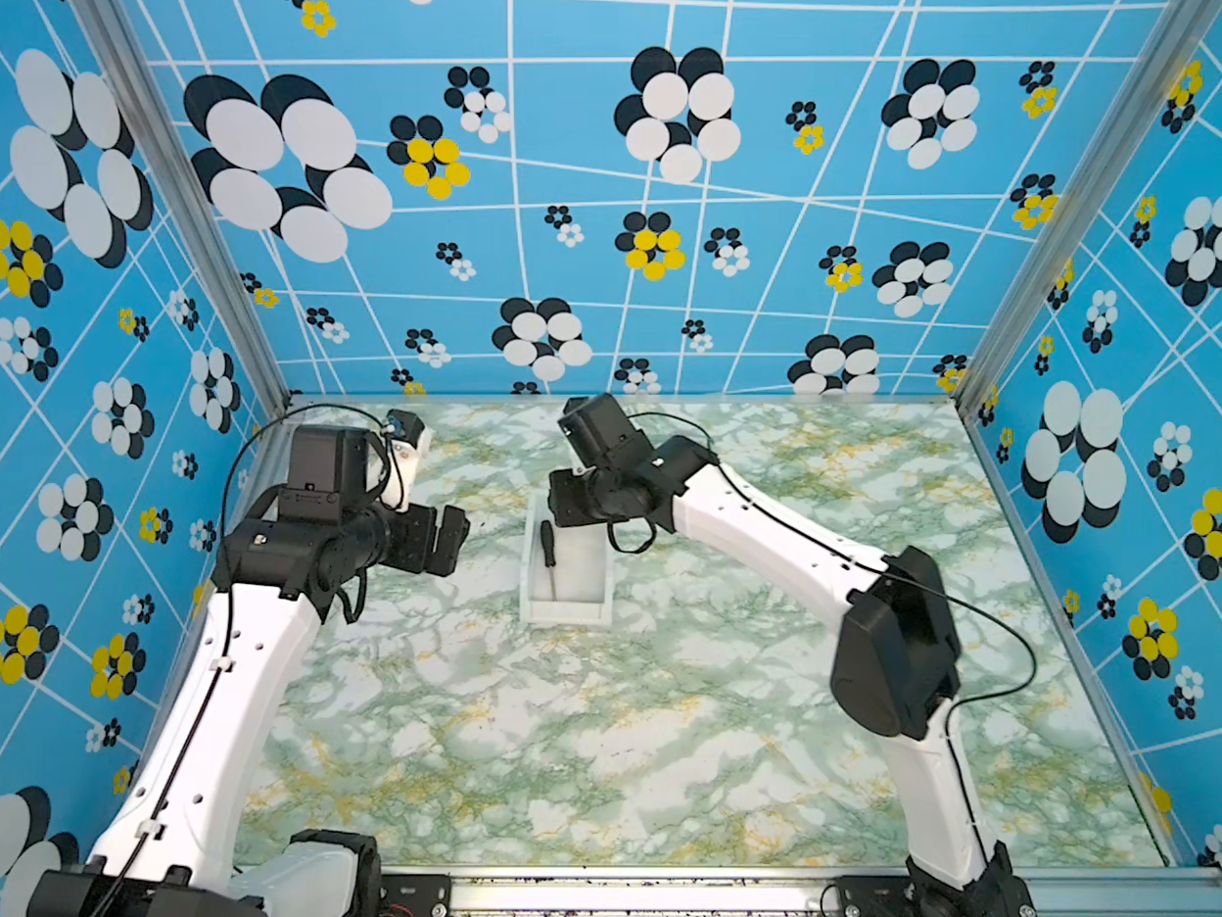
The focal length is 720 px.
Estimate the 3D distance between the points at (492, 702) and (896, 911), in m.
0.492
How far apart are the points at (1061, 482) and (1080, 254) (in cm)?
31.7
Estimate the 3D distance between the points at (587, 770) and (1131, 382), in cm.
81.9
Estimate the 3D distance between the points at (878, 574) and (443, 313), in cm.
80.7
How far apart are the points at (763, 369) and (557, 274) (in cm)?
39.5
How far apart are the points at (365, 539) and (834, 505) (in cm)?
73.9
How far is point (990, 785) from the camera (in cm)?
83.3
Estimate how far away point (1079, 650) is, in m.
0.985
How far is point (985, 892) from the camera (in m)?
0.636
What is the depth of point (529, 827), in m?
0.807
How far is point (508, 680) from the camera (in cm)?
91.5
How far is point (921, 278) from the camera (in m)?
1.084
